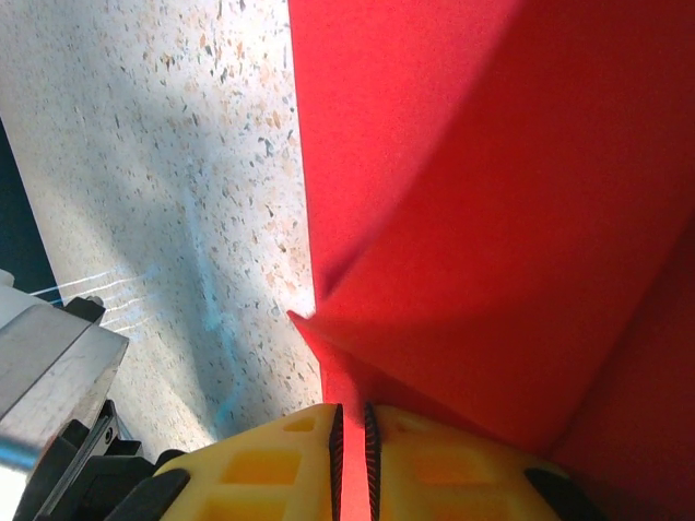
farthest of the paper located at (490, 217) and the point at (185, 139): point at (185, 139)
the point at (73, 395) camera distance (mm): 85
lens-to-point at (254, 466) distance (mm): 68
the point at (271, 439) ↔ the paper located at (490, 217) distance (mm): 50
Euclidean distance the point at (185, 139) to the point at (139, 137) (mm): 41
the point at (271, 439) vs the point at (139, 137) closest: point at (271, 439)
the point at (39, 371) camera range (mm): 85
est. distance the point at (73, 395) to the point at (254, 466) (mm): 44
